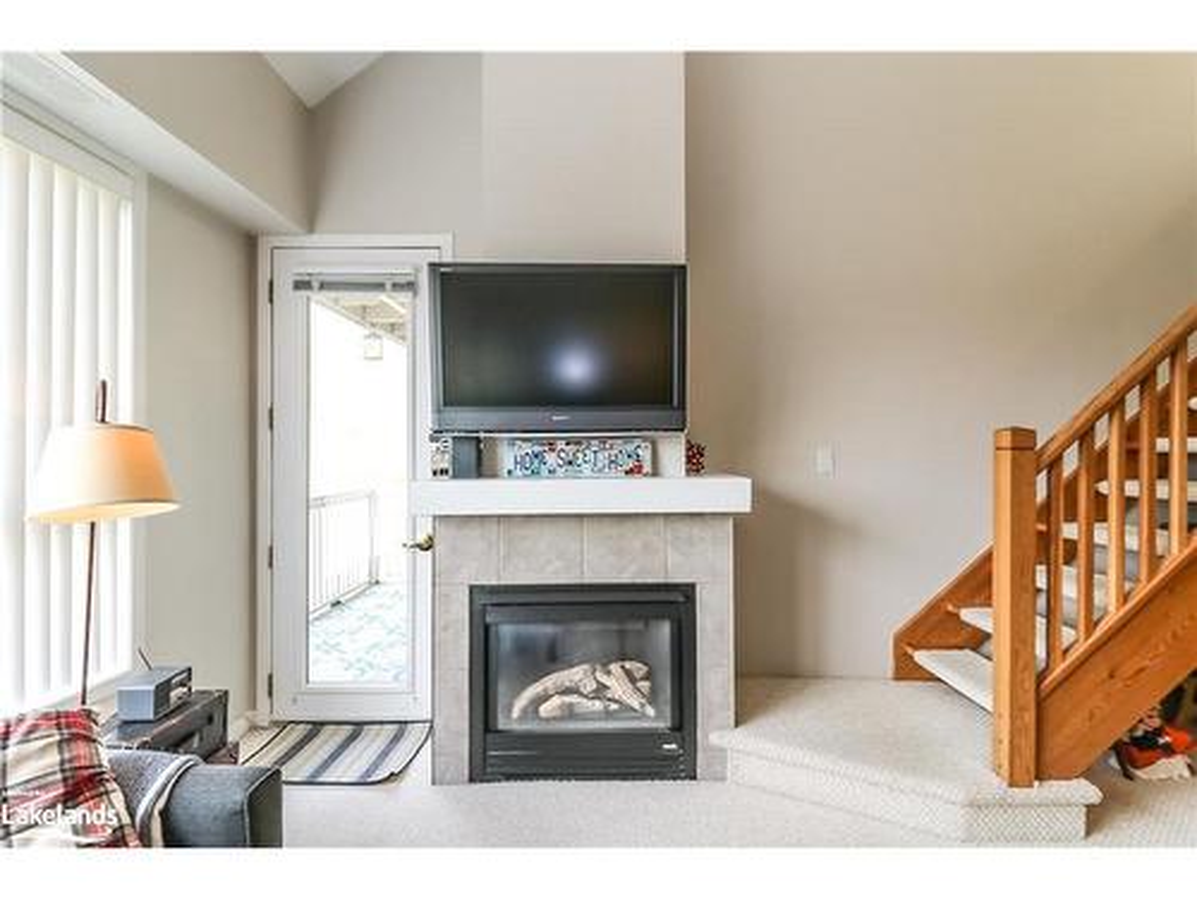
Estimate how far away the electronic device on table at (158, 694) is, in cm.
189.9
